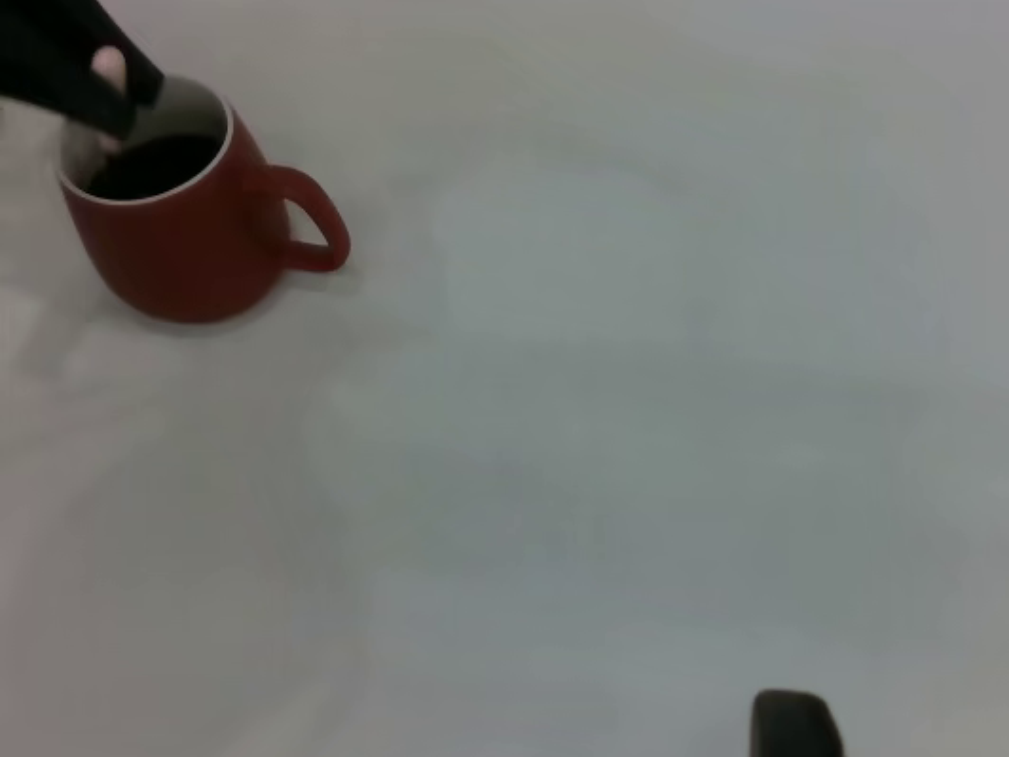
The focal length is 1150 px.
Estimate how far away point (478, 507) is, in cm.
53.8
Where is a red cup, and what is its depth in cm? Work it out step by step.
Location: (196, 253)
Edge pixels: (88, 250), (270, 165)
Apparent size = sqrt((270 - 88)**2 + (250 - 165)**2) = 201 px
True size ~ 9.9 cm
Distance = focal length * true size / apparent size = 1150 * 9.9 / 201 = 56.6 cm
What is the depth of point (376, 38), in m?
0.691
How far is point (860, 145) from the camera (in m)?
0.648
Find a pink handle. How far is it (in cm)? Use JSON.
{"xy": [285, 183], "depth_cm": 54.2}
